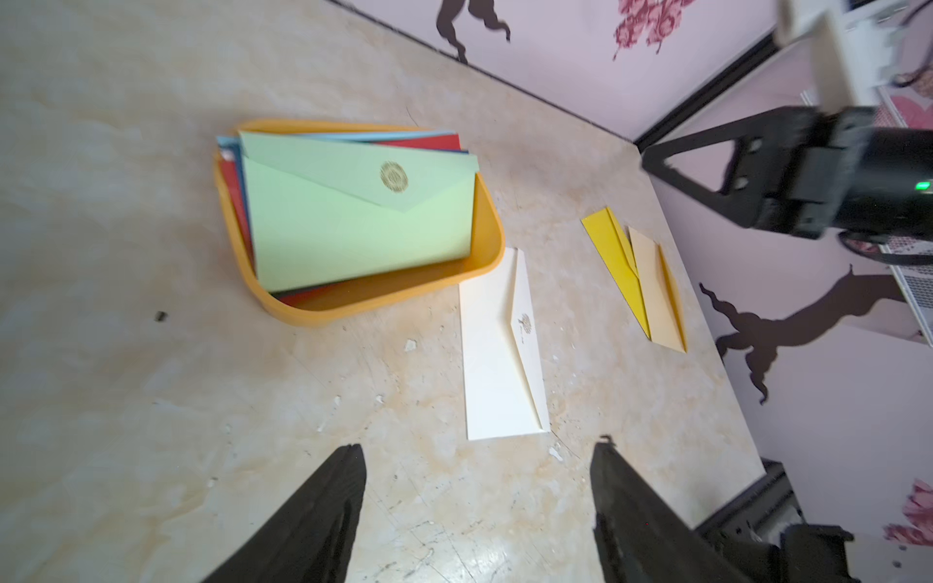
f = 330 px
Query: From end to end, how long is the pale green envelope at pixel (348, 229)?
Result: 21.1 centimetres.
Query: In the actual world, the pale green envelope at pixel (348, 229) is how far from the cream envelope at pixel (503, 379)?
Result: 22.3 centimetres.
Query: How far is the cream envelope at pixel (503, 379) from where the picture was taken?
Result: 36.8 centimetres.
